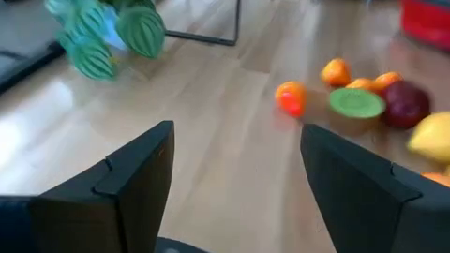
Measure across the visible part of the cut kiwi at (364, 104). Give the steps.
Physical size ~ 5.1 cm
Endpoints: (329, 101), (385, 106)
Size in pixels = sqrt((385 - 329)**2 + (106 - 101)**2) = 56 px
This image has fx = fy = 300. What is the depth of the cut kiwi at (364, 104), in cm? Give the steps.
Distance from the camera = focal length * physical size / size in pixels = 300 * 5.1 / 56 = 27.3 cm
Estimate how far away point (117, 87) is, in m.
0.36
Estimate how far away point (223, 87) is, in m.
0.36
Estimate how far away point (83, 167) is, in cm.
26.3
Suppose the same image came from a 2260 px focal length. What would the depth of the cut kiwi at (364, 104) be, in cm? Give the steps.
Distance from the camera = focal length * physical size / size in pixels = 2260 * 5.1 / 56 = 205.8 cm
